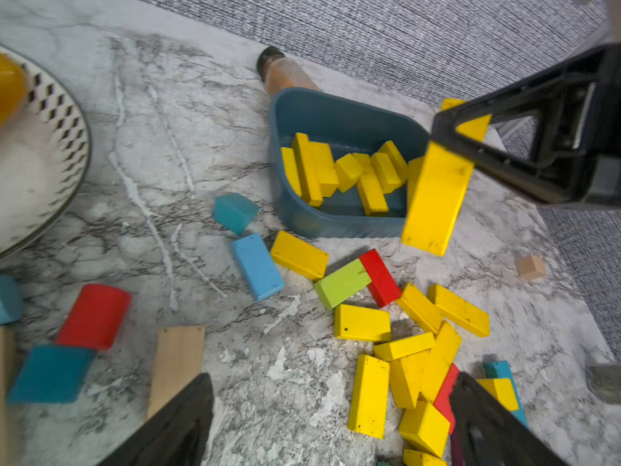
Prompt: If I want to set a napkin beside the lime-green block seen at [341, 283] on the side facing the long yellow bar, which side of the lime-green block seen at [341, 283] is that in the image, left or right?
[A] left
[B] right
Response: B

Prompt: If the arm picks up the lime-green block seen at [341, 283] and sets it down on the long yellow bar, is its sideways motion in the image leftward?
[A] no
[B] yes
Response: A

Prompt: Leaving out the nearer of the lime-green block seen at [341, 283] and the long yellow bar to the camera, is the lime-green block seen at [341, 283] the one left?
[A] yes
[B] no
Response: A

